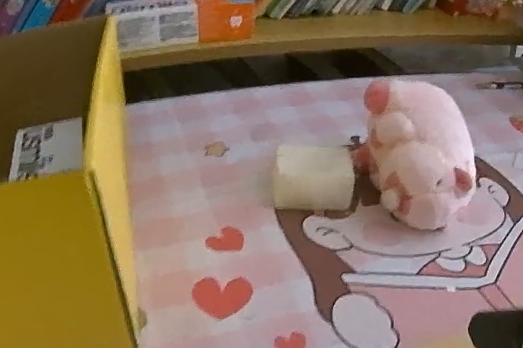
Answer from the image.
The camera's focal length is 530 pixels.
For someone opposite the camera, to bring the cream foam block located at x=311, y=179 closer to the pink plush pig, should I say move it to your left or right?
left
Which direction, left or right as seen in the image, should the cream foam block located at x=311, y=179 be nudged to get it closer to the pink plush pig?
right
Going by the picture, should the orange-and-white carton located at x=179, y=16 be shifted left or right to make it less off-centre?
right
